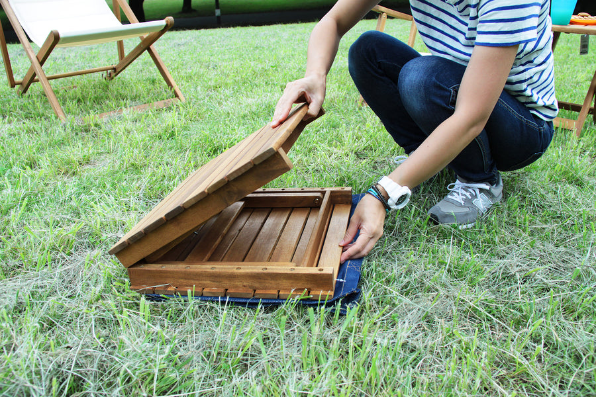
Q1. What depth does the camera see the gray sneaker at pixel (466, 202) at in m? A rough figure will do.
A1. 1.5 metres

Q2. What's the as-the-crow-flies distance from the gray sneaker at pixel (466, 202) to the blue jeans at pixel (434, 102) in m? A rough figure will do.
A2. 0.3 metres

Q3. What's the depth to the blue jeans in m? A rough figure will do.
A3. 1.4 metres

